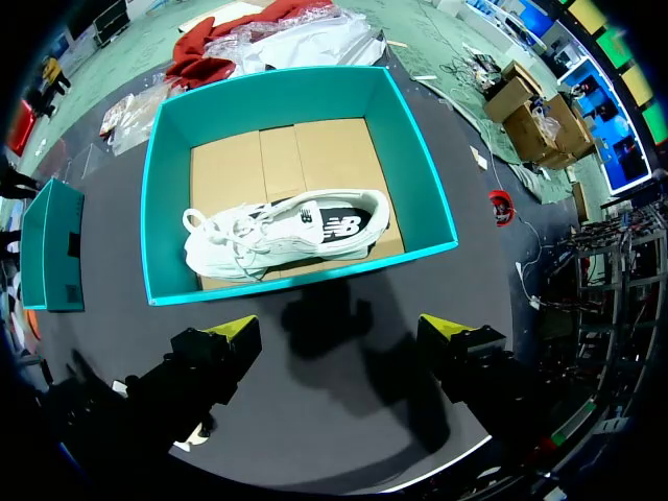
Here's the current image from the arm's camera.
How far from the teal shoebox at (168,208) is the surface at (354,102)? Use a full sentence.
The surface at (354,102) and the teal shoebox at (168,208) are 14.1 inches apart.
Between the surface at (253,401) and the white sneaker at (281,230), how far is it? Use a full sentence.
A string stretched from the white sneaker at (281,230) to the surface at (253,401) would measure 12.0 inches.
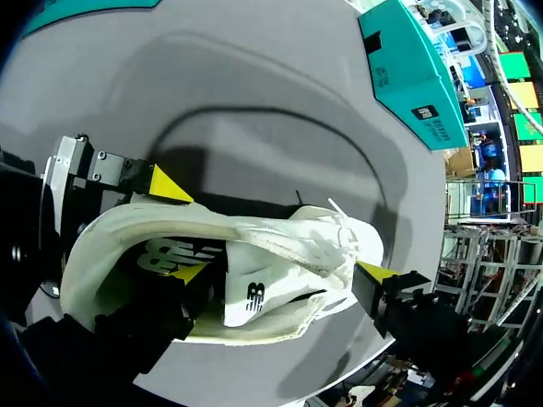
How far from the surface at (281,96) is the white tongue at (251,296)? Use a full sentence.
The white tongue at (251,296) and the surface at (281,96) are 8.1 inches apart.
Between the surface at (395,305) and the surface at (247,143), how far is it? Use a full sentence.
A string stretched from the surface at (247,143) to the surface at (395,305) would measure 7.1 inches.
